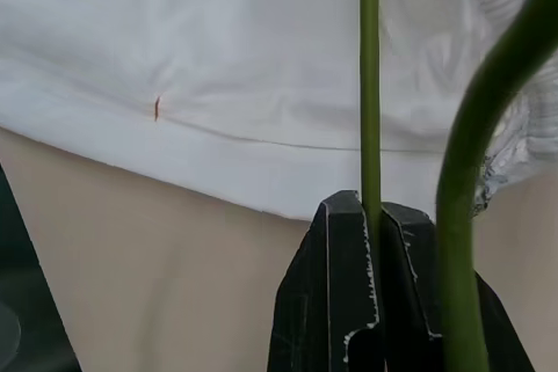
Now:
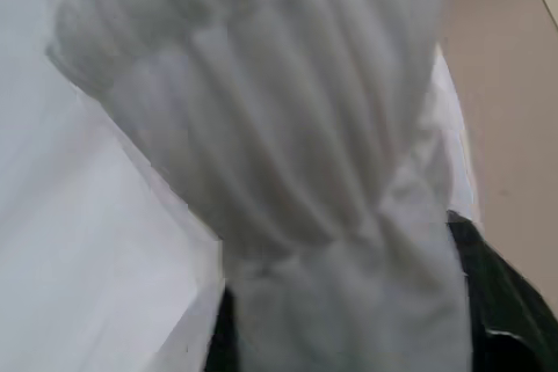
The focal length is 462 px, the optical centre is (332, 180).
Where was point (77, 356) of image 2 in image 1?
hidden
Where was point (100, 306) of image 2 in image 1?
hidden
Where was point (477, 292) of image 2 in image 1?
on the gripper
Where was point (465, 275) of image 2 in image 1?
on the gripper
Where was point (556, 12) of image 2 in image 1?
out of view
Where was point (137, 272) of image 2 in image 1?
hidden
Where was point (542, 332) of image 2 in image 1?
on the gripper
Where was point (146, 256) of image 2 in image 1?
hidden
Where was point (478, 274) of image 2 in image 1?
on the gripper
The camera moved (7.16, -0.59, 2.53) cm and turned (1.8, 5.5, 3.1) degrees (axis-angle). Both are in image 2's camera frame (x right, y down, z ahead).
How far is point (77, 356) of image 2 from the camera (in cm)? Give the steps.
In image 1: hidden, so can't triangulate
Depth by eye: about 17.4 cm
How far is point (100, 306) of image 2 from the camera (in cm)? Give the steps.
In image 1: hidden, so can't triangulate
Depth by eye: about 17.9 cm
